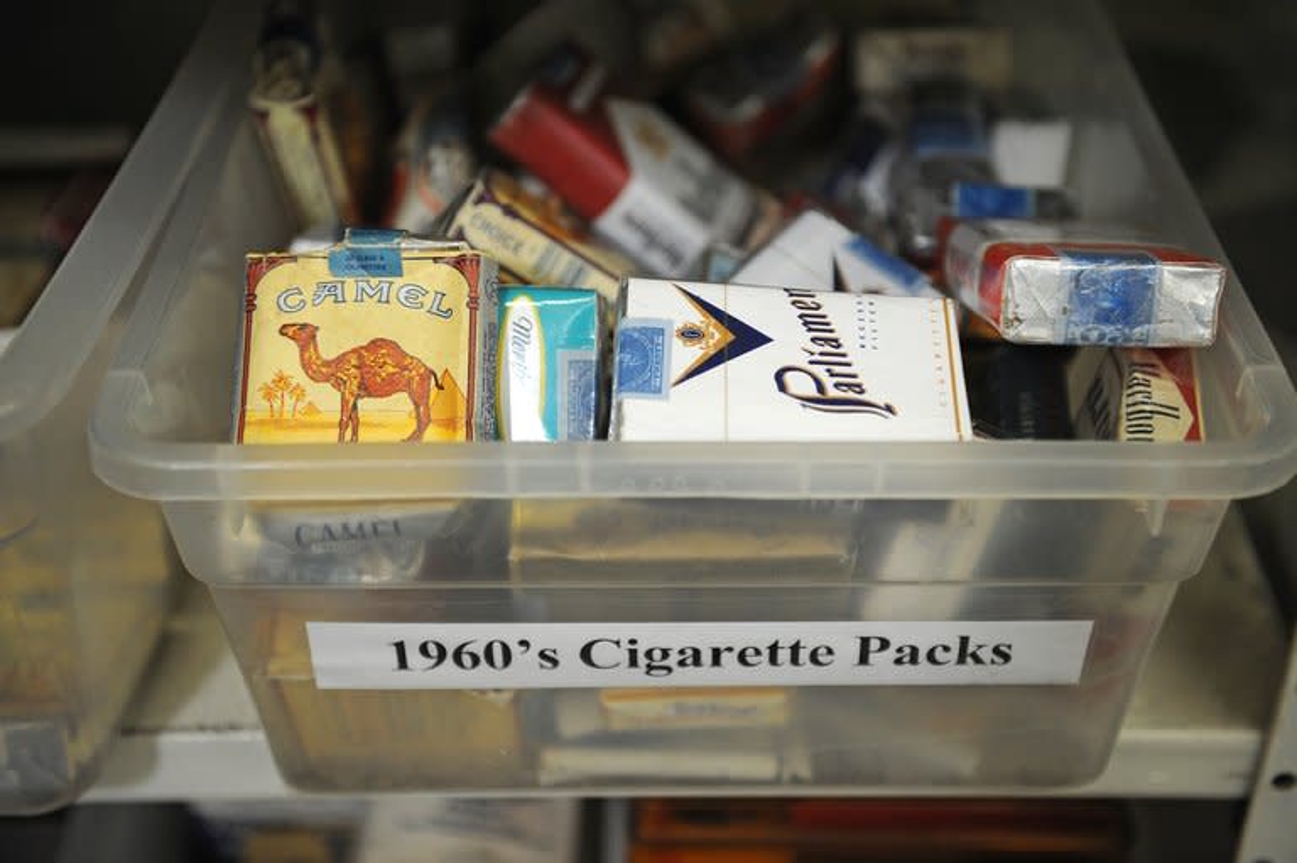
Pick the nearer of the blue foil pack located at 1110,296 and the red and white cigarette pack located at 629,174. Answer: blue foil pack
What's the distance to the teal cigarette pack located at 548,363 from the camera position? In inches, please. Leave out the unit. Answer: 19.8
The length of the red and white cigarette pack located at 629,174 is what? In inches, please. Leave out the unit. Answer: 3.1
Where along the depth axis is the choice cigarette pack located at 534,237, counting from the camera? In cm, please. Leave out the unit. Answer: 54.4
